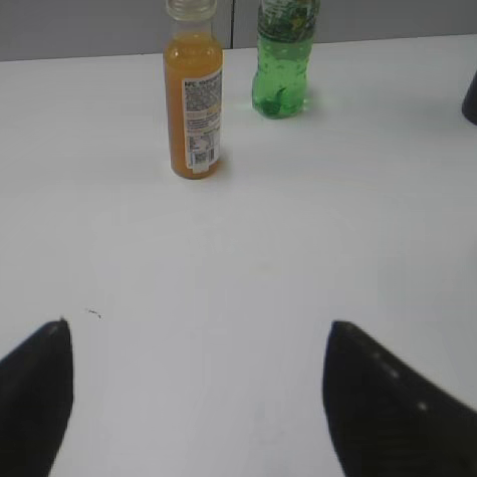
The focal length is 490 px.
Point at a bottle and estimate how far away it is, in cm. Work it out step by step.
Position in the image: (192, 57)
Edges: (166, 89), (221, 89)
Size in pixels = 221 - 166 = 55 px
Real size: about 4.9 cm
Depth = focal length * real size / size in pixels = 490 * 4.9 / 55 = 43.7 cm
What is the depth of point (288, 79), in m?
0.54
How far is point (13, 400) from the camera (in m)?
0.09
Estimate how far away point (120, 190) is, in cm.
49.7
